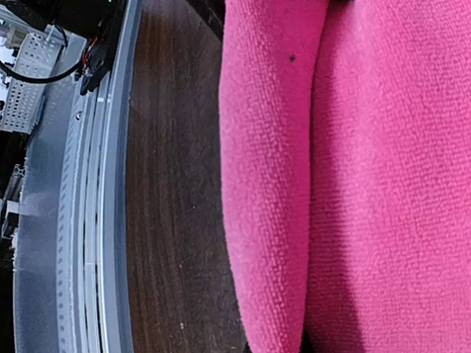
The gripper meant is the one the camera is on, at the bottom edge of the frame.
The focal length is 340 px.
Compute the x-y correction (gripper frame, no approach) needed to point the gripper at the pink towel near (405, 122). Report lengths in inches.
1.1 inches right and 2.6 inches up

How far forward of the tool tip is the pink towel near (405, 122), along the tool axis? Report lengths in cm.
0.9 centimeters

